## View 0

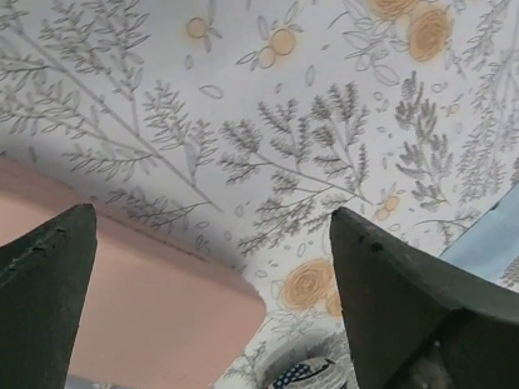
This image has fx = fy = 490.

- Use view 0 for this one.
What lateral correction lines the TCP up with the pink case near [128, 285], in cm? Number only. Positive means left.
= 4
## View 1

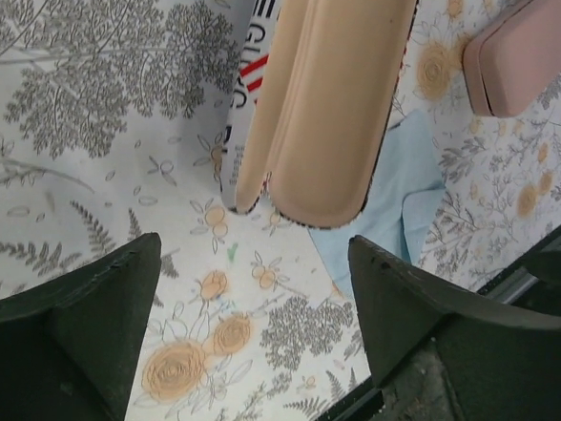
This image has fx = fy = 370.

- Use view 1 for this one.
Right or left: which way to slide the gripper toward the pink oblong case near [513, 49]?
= right
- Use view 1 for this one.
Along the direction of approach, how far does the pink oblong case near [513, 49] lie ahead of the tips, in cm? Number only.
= 20
